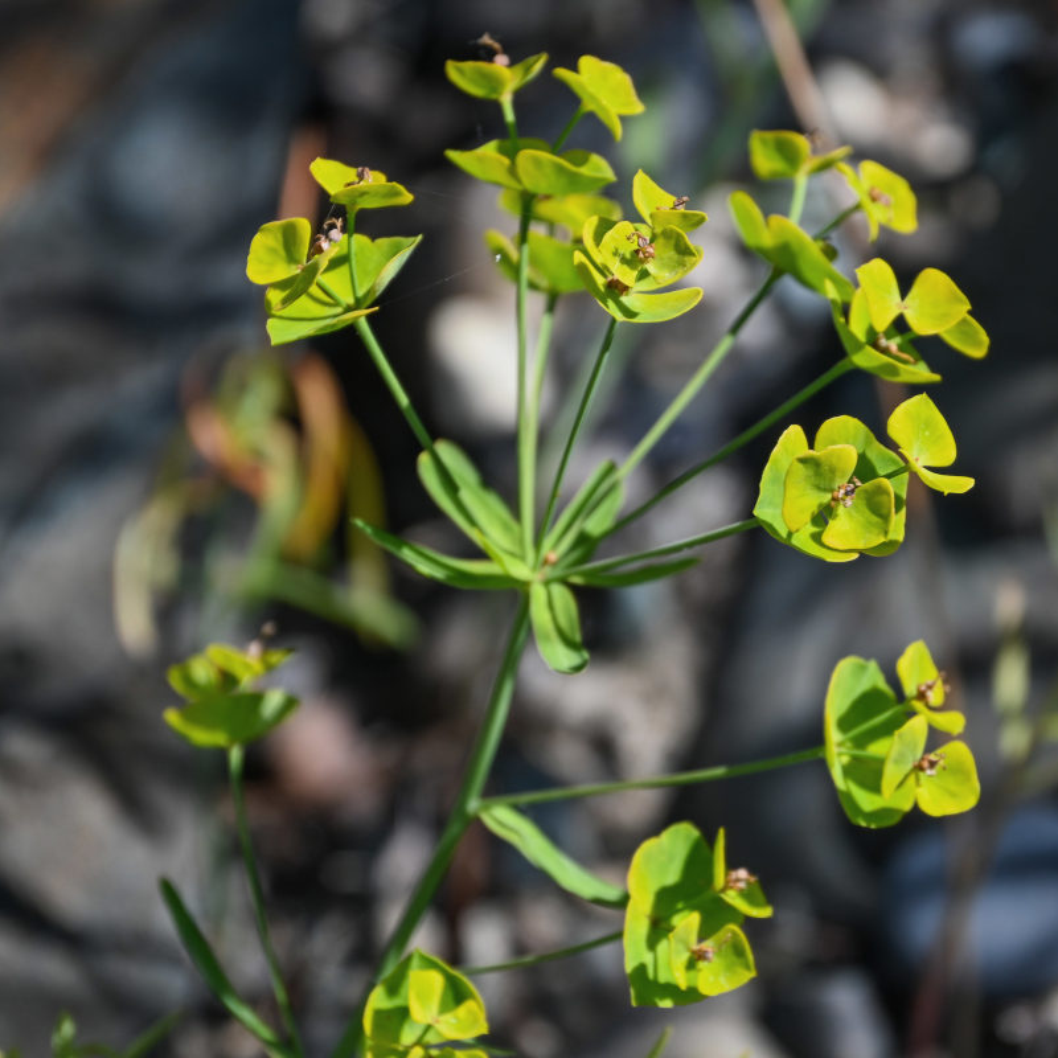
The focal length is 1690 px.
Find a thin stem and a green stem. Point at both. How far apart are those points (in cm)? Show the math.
Thin stem: pixel (524, 390), depth ≈ 18.8 cm
Green stem: pixel (657, 779), depth ≈ 18.8 cm
Offset across the image ≈ 4.6 cm
Depth offset = 18.8 − 18.8 = 0.0 cm
Total distance = √(offset across the image² + depth offset²) = √(4.6² + 0.0²) = 4.6 cm
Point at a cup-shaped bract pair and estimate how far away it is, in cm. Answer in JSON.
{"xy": [895, 741], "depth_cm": 17.5}
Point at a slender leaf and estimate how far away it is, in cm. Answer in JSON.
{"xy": [441, 562], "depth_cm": 18.9}
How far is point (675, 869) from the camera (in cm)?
18.3
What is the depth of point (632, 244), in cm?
17.6
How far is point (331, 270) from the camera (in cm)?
18.4
